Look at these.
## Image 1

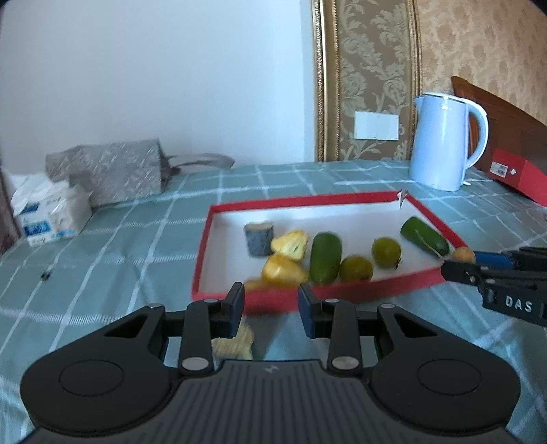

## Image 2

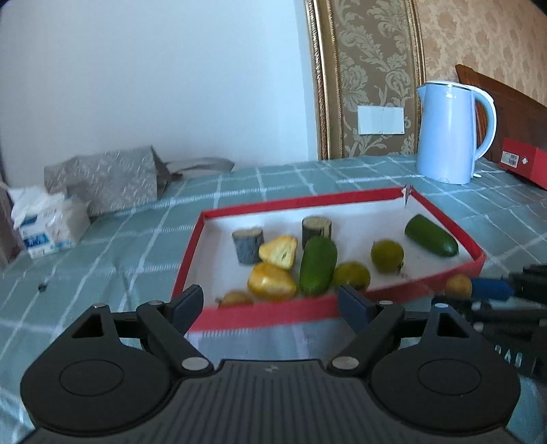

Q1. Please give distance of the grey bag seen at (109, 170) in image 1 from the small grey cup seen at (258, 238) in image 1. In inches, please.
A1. The distance is about 14.9 inches.

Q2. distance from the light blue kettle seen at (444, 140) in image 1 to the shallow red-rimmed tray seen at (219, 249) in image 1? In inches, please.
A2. They're about 21.5 inches apart.

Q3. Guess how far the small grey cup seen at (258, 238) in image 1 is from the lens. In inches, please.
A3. 11.4 inches, roughly.

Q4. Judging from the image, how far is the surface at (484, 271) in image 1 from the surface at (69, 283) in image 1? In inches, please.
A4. roughly 17.3 inches

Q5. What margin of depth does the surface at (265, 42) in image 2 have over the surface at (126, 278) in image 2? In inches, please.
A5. About 13.6 inches.

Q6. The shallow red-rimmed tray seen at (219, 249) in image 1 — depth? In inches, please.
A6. Around 12.6 inches.

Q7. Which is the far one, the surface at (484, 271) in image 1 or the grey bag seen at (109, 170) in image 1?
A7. The grey bag seen at (109, 170) in image 1, by depth.

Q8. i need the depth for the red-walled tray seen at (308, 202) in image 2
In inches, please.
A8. Around 14.0 inches.

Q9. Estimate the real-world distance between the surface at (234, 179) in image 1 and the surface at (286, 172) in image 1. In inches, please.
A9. About 4.9 inches.

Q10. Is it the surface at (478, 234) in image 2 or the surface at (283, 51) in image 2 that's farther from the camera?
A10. The surface at (283, 51) in image 2, I'd say.

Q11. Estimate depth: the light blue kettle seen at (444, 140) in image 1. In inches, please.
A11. 18.6 inches.

